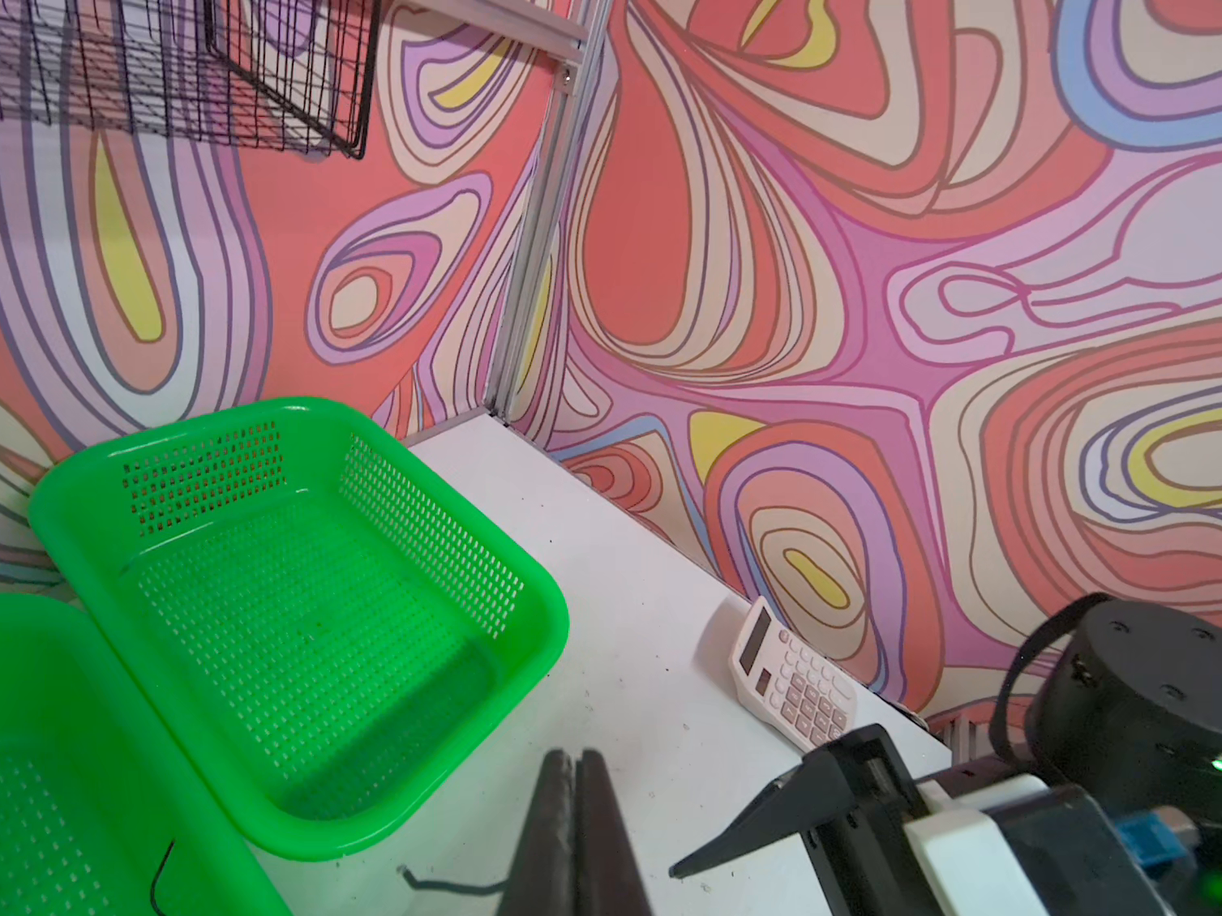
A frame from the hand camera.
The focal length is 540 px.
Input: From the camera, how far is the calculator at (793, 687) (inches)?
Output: The range from the camera to the calculator at (793, 687) is 22.6 inches.
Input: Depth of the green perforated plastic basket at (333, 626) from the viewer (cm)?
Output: The camera sees the green perforated plastic basket at (333, 626) at a depth of 48.8 centimetres.
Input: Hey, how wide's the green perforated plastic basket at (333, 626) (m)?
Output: Edge to edge, the green perforated plastic basket at (333, 626) spans 0.266 metres.
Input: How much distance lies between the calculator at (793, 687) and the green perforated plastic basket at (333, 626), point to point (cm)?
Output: The green perforated plastic basket at (333, 626) lies at a distance from the calculator at (793, 687) of about 46.3 centimetres.
